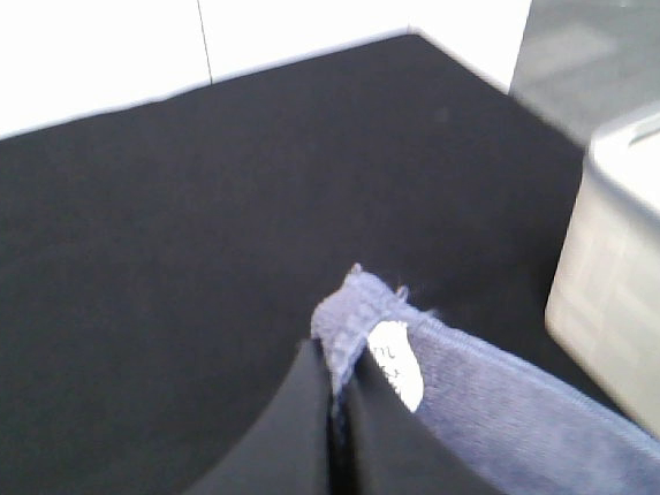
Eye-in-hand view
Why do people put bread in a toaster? People toast bread to make it warm, crisp and browned.
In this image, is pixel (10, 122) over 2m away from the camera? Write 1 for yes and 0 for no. 0
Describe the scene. A black surface fills most of the view, with a bright white area behind it. A bluish-grey cloth lies at the lower right, near the blurry dark gripper. Part of a pale container shows at the right edge.
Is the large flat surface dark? Yes, it's black.
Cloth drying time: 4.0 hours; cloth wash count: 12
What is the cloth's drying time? The cloth's drying time is 4.0 hours.
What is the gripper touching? It appears to be touching or pinching the end of a bluish-grey cloth.
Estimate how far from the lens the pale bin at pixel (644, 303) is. About 0.47m
